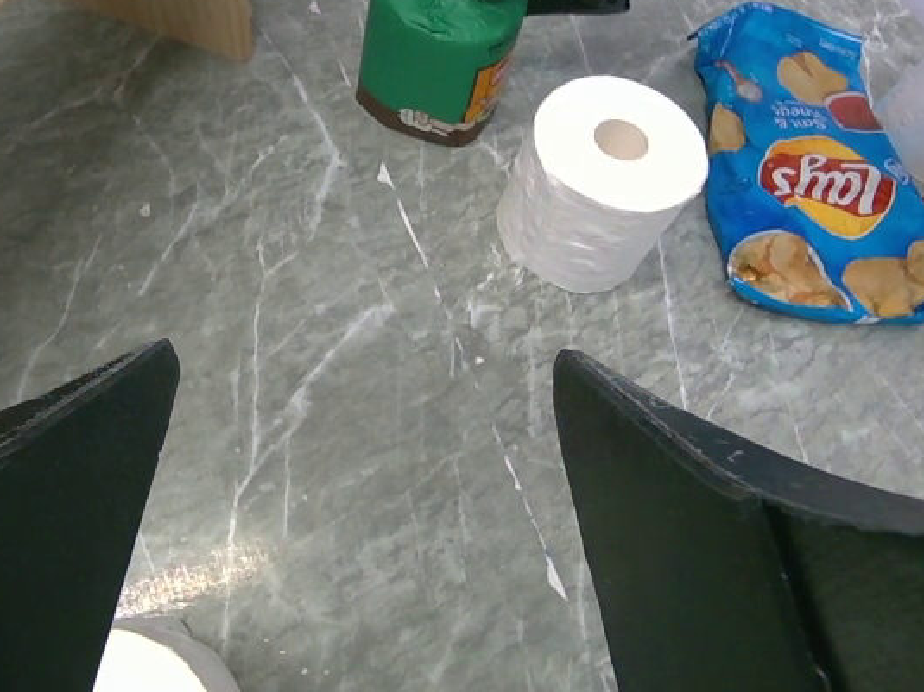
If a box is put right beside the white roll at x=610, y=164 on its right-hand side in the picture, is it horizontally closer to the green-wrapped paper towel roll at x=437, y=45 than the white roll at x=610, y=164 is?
no

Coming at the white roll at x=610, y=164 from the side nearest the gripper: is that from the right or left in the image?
left

